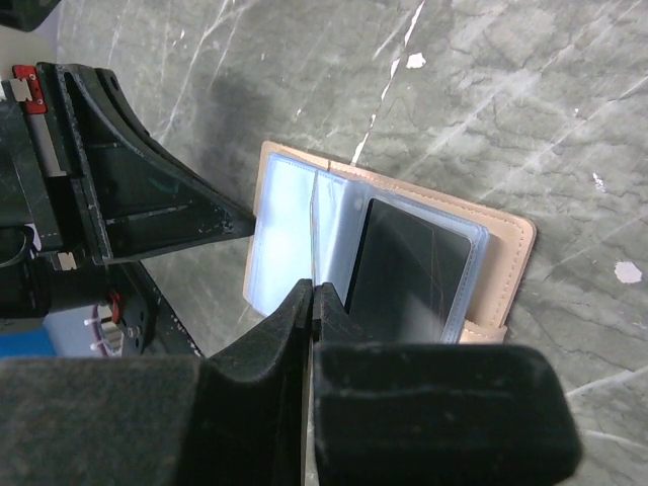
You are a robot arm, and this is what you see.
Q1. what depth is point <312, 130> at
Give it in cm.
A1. 21.2 cm

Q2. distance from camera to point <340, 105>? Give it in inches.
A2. 7.8 in

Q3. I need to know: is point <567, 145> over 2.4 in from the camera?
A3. yes

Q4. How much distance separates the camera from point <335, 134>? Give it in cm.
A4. 20.1 cm

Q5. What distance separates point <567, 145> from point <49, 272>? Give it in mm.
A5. 410 mm

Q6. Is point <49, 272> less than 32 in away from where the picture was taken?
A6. yes

